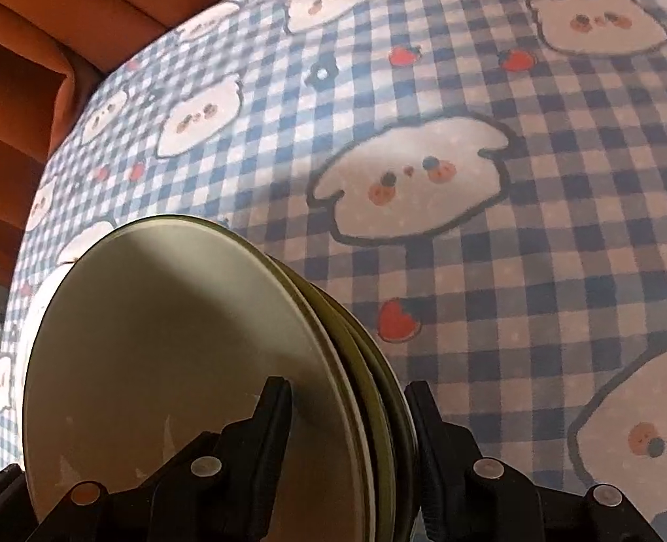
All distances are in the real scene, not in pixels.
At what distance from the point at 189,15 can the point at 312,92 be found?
31.3 cm

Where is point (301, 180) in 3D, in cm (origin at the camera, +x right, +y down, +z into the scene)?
(-2.1, -5.8, 25.3)

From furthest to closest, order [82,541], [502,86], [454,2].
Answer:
[454,2] → [502,86] → [82,541]

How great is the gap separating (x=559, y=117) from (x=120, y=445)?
0.877ft

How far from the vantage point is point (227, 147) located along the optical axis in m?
0.297

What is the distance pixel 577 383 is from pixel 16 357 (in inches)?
22.09

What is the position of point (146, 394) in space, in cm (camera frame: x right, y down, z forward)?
(-7.0, 4.5, 13.3)

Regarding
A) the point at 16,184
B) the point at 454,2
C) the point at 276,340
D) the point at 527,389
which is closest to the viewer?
the point at 276,340

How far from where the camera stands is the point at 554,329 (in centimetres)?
16.2

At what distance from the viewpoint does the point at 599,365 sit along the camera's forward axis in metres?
0.148

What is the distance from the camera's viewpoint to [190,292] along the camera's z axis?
4.76 inches

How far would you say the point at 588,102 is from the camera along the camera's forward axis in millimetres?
185

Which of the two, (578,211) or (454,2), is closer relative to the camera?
(578,211)

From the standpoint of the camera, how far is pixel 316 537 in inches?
3.85

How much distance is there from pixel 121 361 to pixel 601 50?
1.021 ft

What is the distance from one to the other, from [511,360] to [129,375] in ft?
0.524

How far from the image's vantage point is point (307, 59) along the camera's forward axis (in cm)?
29.3

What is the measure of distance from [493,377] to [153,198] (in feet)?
0.974

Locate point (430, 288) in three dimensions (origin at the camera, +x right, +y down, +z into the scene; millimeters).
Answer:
(48, 9, 195)

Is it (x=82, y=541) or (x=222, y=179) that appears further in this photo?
(x=222, y=179)

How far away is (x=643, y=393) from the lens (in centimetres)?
13.4

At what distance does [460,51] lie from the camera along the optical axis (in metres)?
0.234

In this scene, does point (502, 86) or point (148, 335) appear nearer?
point (148, 335)
